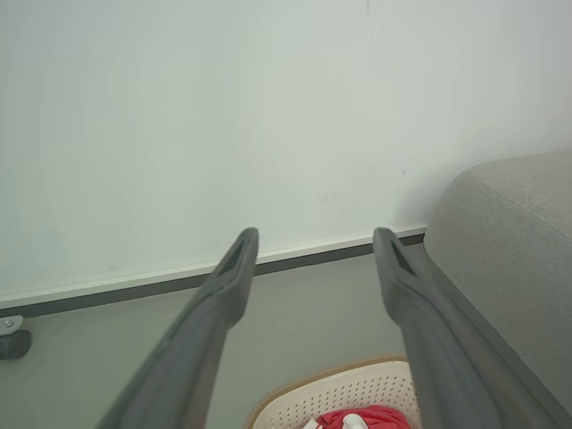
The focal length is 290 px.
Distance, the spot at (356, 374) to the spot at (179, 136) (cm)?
Close to 50 centimetres.
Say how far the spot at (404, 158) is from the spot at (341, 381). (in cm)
About 50 centimetres.
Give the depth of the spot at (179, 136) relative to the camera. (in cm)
It's 53 centimetres away.
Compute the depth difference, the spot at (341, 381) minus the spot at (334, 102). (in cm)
That's about -15 centimetres.
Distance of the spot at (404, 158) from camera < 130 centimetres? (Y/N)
Y
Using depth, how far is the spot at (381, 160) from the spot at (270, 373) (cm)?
Roughly 51 centimetres in a straight line.
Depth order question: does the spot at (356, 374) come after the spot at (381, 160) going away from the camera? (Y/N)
N
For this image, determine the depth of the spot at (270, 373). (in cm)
Somewhere near 54 centimetres.
